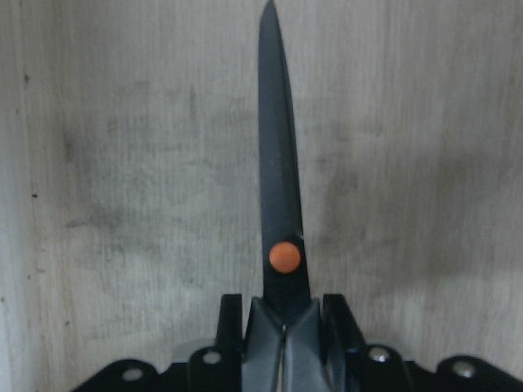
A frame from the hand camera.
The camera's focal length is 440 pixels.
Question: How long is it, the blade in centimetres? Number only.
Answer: 10.6

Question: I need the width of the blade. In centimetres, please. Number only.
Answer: 1.3

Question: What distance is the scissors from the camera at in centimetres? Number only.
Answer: 14.2

